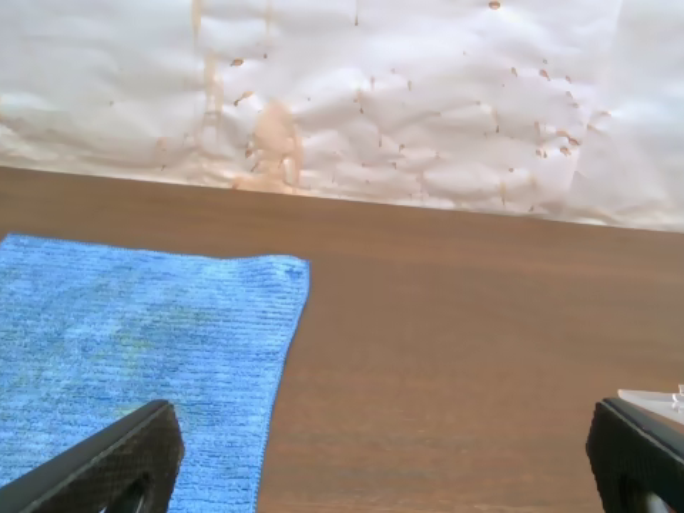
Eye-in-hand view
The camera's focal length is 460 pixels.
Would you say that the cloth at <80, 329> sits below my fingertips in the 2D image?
No
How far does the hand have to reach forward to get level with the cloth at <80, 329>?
8.0 inches
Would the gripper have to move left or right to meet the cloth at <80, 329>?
Left
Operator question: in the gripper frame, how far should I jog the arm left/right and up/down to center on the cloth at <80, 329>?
9.4 inches to the left / 5.1 inches down
